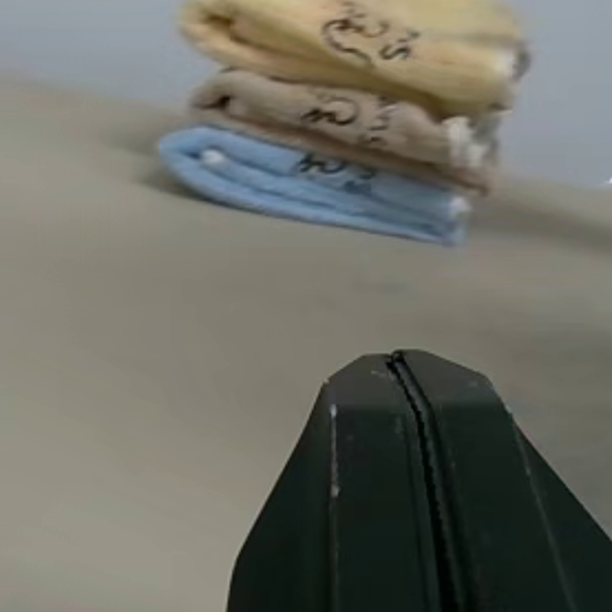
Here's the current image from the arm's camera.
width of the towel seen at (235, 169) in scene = 3.2 centimetres
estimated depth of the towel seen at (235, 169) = 42.6 centimetres
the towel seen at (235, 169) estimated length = 15.4 centimetres
